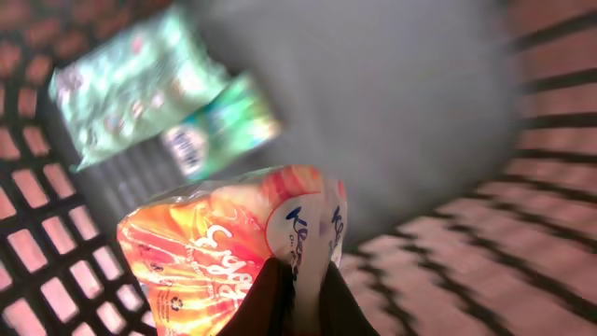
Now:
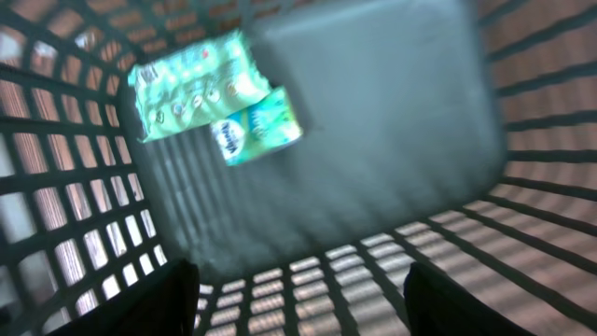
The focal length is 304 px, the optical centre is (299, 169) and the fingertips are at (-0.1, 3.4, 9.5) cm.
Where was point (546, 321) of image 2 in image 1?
out of view
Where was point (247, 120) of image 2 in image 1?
[206, 123]
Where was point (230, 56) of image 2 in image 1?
[168, 45]
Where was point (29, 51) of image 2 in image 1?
out of view
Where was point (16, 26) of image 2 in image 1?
out of view
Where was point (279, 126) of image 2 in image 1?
[243, 128]
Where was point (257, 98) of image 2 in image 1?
[211, 95]
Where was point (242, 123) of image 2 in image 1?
[200, 127]
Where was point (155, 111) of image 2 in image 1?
[85, 129]
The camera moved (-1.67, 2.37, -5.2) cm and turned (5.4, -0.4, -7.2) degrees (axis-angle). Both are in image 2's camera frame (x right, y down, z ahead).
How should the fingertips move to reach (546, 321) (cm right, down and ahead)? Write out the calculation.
Match in image 1: out of view, so can't triangulate
Depth by eye: about 15.0 cm
Right of the camera: about 12.3 cm
Down from the camera: about 7.6 cm
Offset = (right, down, depth) - fingertips = (12.3, 7.6, 15.0) - (-0.1, 3.4, 9.5) = (12.4, 4.2, 5.5) cm
Between the fingers? no
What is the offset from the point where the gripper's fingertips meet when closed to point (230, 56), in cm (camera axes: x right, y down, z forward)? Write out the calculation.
Match in image 1: (168, 45)
Lens distortion: small
With the camera's turn undone = (168, 45) rotated by (-5.4, 0.4, 7.2) degrees = (189, 63)
Parallax in x = 189 - 230 = -41 px
Pixels from centre = 189 - 299 = -110 px
Depth = (focal length * move right - pixels from centre * move ahead) / parallax = (304 * (-1.67) - (-110) * (-5.2)) / (-41) = (-507.68 - 572) / (-41) = -1079.68 / (-41) = 26.3 cm
Right of the camera = (x - centre x) * depth / focal length = (230 - 299) * 26.3 / 304 = -6.0 cm
Down from the camera = (y - centre y) * depth / focal length = (56 - 169) * 26.3 / 304 = -9.8 cm
Offset = (right, down, depth) - fingertips = (-6.0, -9.8, 26.3) - (-0.1, 3.4, 9.5) = (-5.9, -13.2, 16.8) cm
Between the fingers? no
